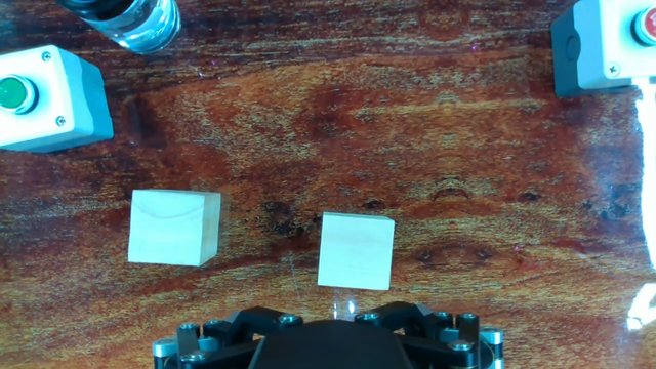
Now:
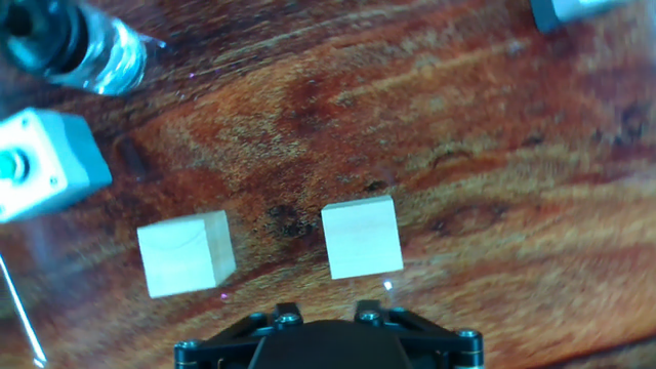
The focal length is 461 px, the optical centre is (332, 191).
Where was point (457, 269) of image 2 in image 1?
[432, 303]
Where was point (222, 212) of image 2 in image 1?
[219, 195]
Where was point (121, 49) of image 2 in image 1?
[161, 12]
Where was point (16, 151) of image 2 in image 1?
[30, 82]
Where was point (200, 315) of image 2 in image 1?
[166, 292]
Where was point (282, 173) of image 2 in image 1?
[287, 171]
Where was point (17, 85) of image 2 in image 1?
[37, 20]
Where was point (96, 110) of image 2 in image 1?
[115, 64]
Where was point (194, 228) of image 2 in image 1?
[192, 202]
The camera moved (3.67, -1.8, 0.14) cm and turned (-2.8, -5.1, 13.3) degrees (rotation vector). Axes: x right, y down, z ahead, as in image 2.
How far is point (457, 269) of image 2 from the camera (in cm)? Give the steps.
Same point in image 1: (432, 303)
Lens distortion: small
With the camera's turn undone = (432, 303) rotated by (2.8, 5.1, -13.3) degrees = (496, 251)
Disparity in x = 496 − 457 = 39 px
Pixels from centre = 496 − 332 = 164 px
Depth = (focal length × move right − pixels from centre × move ahead) ÷ disparity = (461 × 3.67 − 164 × 0.14) ÷ 39 = (1691.87 − 22.96) ÷ 39 = 1668.91 ÷ 39 = 42.8 cm
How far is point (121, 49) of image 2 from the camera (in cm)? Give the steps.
Same point in image 1: (161, 12)
Lens distortion: small
With the camera's turn undone = (161, 12) rotated by (2.8, 5.1, -13.3) degrees = (165, 31)
Disparity in x = 165 − 121 = 44 px
Pixels from centre = 165 − 332 = -167 px
Depth = (focal length × move right − pixels from centre × move ahead) ÷ disparity = (461 × 3.67 − (-167) × 0.14) ÷ 44 = (1691.87 − (-23.38)) ÷ 44 = 1715.25 ÷ 44 = 39.0 cm
